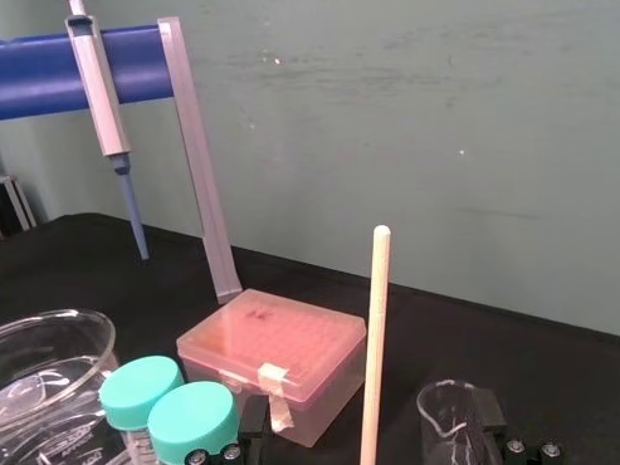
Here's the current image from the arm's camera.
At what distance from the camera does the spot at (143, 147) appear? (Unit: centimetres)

115.4 centimetres

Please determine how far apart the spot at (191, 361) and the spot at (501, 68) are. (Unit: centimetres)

51.8 centimetres

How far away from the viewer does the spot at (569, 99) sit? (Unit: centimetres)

58.5 centimetres

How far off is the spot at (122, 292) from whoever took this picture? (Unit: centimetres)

57.3 centimetres

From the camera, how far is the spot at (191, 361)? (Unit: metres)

0.362 metres

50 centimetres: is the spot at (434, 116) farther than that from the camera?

yes

